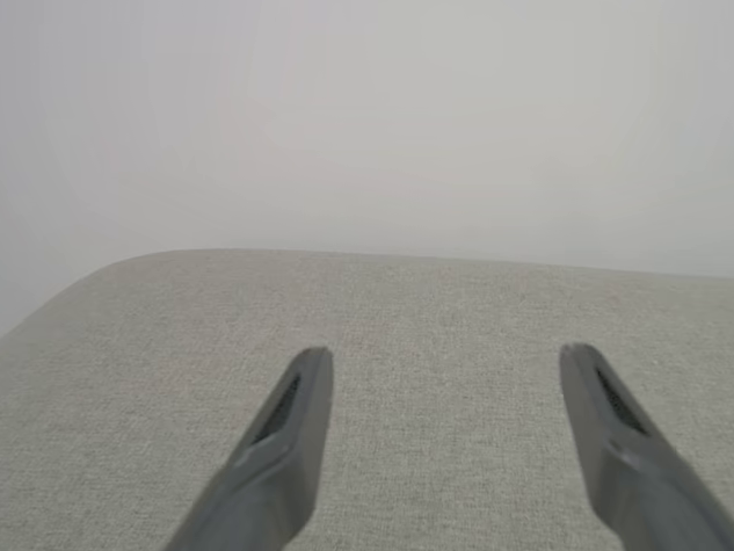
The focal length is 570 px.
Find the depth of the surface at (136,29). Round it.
62 cm

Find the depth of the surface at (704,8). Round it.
52 cm

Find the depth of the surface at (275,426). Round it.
9 cm

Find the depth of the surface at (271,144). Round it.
66 cm

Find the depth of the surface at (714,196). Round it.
61 cm

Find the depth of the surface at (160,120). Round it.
66 cm

